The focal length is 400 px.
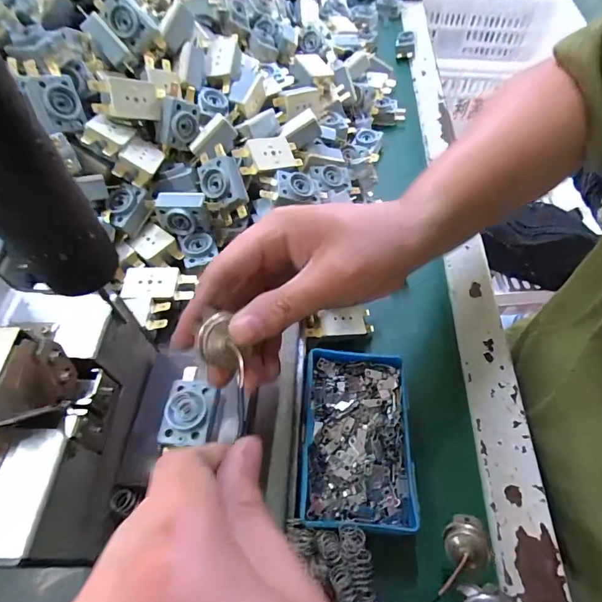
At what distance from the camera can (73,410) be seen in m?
0.191

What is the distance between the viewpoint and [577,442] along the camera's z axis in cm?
27.6

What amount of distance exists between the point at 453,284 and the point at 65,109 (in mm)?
338

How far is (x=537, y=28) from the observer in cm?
108.1

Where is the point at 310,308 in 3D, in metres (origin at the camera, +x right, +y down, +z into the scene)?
(0.005, 0.004, 0.197)

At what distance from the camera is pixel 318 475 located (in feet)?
0.864

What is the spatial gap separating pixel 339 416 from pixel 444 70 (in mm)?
875

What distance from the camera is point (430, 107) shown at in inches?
20.31

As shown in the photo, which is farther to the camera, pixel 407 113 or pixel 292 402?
pixel 407 113

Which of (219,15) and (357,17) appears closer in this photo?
(219,15)

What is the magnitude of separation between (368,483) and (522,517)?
0.331 feet

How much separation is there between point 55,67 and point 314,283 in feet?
0.888

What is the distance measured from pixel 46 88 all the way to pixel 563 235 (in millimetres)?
620

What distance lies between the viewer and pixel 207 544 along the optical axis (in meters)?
0.096

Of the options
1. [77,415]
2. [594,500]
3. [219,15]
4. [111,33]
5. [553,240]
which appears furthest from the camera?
[553,240]

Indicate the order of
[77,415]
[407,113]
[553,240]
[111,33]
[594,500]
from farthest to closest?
[553,240] → [407,113] → [111,33] → [594,500] → [77,415]

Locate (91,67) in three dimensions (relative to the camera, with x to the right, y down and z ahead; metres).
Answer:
(-0.166, -0.184, 0.325)

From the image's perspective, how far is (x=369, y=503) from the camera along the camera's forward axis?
254 millimetres

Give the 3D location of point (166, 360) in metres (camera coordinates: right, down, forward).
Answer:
(-0.093, 0.041, 0.279)

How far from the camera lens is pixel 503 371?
1.034ft

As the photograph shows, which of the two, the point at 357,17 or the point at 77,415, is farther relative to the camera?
the point at 357,17

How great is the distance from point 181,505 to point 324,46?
1.654ft

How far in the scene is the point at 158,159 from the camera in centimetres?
32.7
